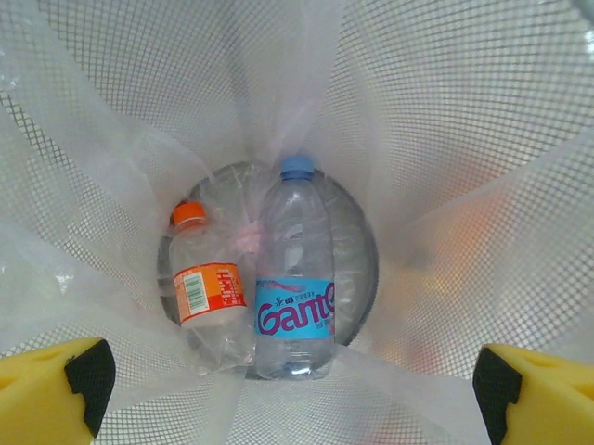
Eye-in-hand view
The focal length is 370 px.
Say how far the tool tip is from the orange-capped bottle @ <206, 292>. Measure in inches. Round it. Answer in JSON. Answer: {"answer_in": 9}
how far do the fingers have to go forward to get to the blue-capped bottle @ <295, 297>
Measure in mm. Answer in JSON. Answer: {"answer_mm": 177}
